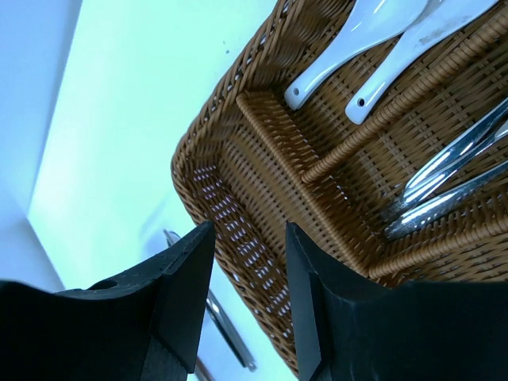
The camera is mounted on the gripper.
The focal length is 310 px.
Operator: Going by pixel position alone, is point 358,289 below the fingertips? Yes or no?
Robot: yes
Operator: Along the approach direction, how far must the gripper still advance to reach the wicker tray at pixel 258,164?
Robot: approximately 14.1 cm
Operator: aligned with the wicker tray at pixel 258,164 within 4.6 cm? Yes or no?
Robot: no
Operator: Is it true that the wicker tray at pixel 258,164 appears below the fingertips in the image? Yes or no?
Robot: no
